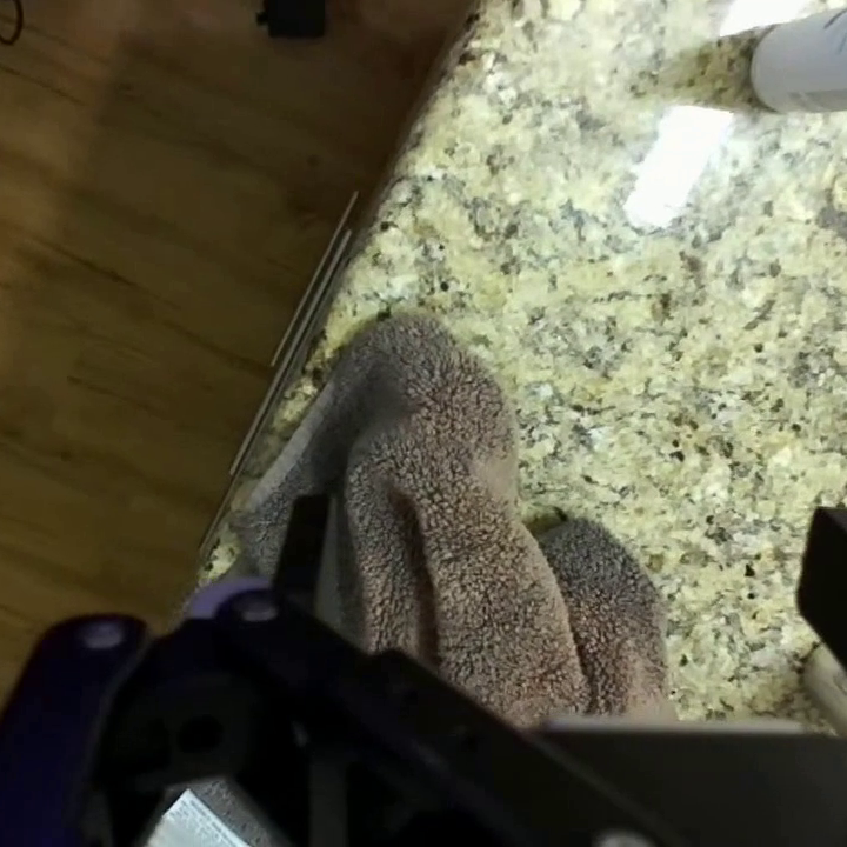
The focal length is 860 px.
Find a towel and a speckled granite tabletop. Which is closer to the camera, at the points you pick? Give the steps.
Towel: at (444, 473), depth ≈ 34.0 cm
Speckled granite tabletop: at (797, 332), depth ≈ 40.9 cm
Comparison: 34.0 < 40.9
Closer: towel
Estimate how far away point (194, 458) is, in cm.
133.7
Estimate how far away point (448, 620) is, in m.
0.35
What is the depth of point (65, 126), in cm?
116.1
